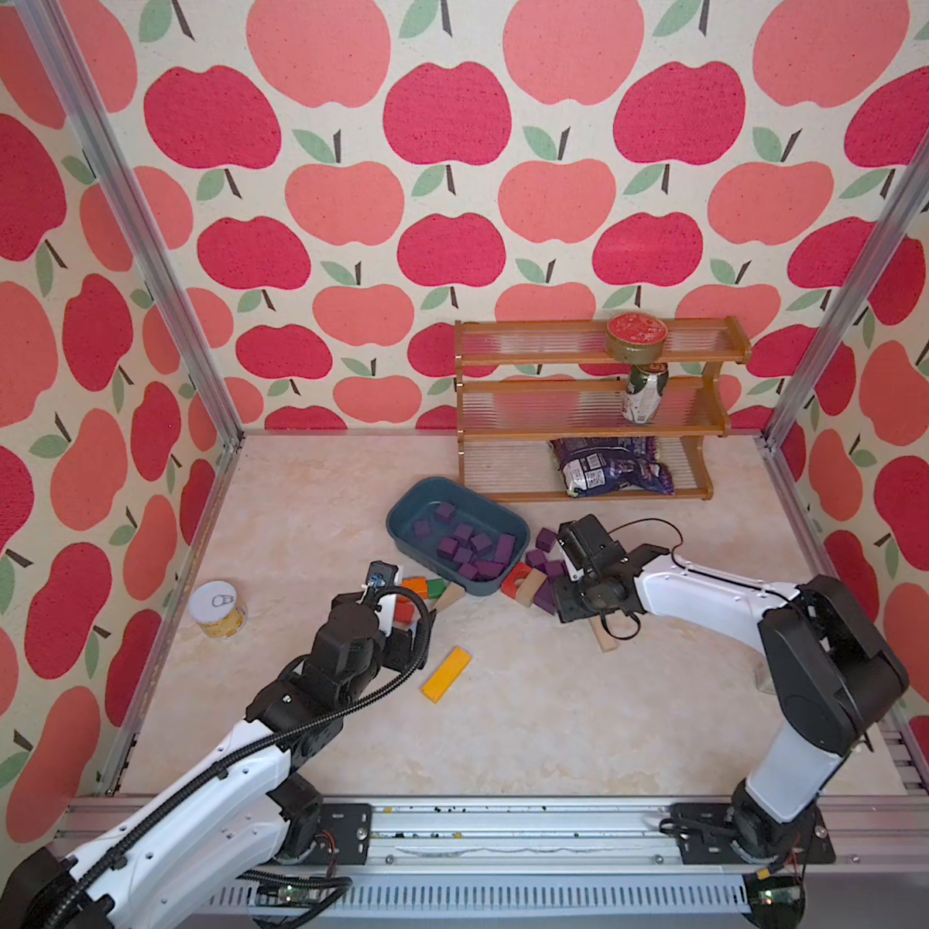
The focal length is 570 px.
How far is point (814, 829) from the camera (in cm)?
75.6
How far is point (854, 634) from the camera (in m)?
0.495
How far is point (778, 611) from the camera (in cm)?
50.2
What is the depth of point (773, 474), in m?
1.189
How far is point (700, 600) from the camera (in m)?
0.590
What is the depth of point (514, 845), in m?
0.751
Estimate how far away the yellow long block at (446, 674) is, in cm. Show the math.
Opposite edges: (424, 696), (469, 651)
True size ≈ 9.5 cm
Size in pixels = √((469 − 424)² + (696 − 651)²) = 64 px
Depth = focal length × true size / size in pixels = 570 × 9.5 / 64 = 84.6 cm
